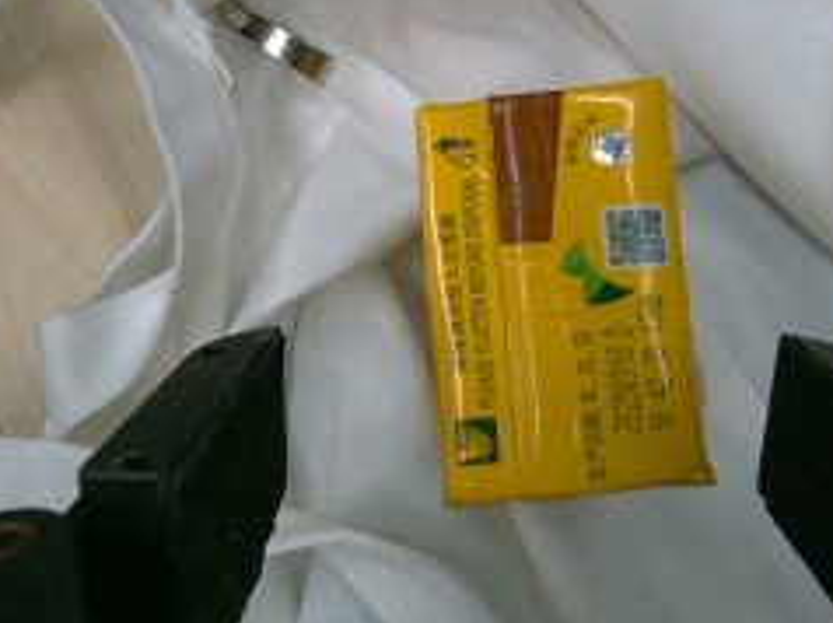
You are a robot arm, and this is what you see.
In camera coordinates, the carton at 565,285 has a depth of 5 inches.
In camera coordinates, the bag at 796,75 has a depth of 8 inches.
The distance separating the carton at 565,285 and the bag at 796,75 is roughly 5 inches.
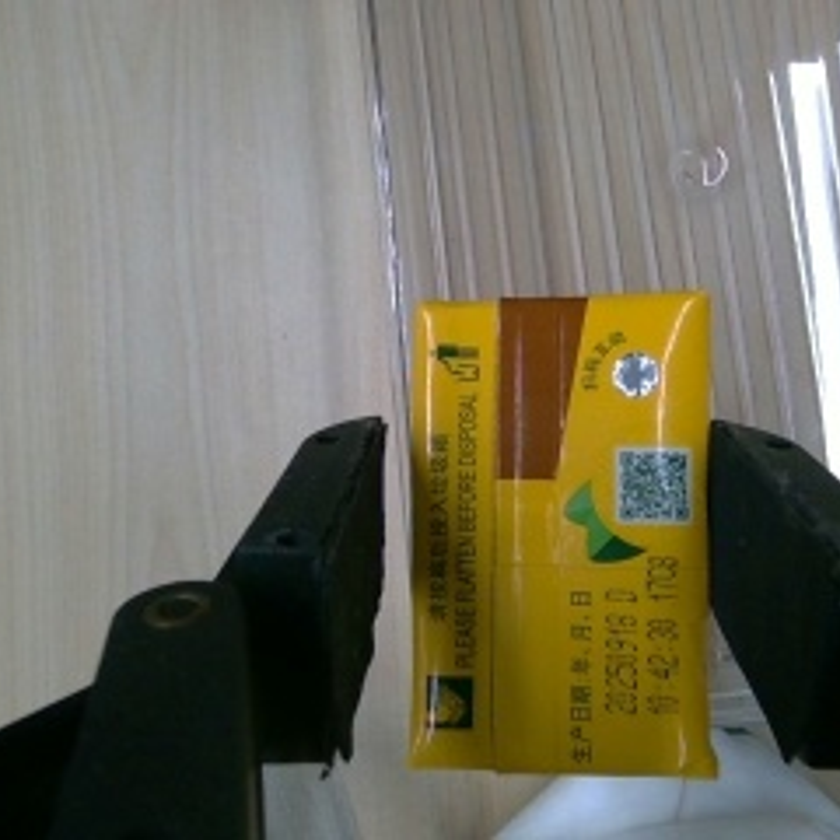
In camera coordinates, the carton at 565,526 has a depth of 3 inches.
